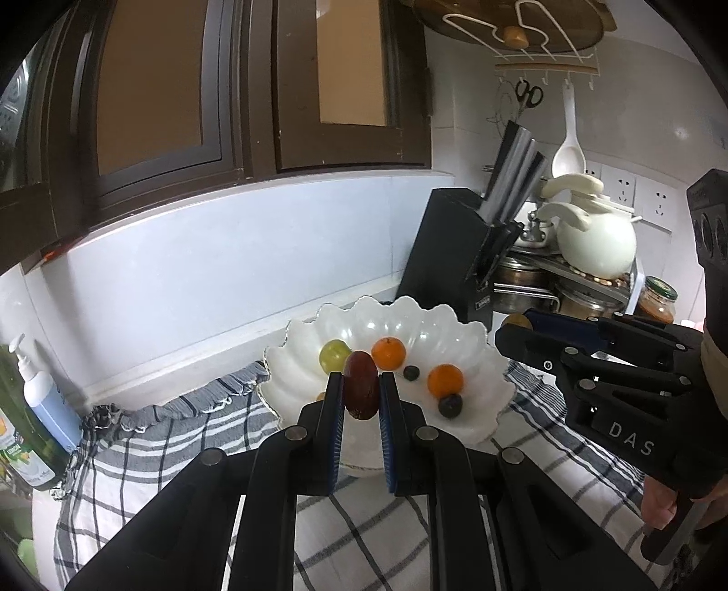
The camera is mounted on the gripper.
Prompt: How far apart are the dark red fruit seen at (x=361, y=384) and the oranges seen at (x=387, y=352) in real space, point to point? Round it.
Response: About 10 inches

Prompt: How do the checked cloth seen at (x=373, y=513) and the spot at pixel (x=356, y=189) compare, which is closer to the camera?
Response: The checked cloth seen at (x=373, y=513)

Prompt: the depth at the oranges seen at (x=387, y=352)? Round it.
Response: About 14 inches

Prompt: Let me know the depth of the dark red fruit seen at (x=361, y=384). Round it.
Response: About 5 inches

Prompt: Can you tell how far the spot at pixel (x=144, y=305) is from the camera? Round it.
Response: About 11 inches

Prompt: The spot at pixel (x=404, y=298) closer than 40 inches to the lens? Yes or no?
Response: Yes

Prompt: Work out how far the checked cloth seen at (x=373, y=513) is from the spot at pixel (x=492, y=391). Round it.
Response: About 7 inches

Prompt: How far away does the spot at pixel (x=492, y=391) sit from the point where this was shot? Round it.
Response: About 11 inches

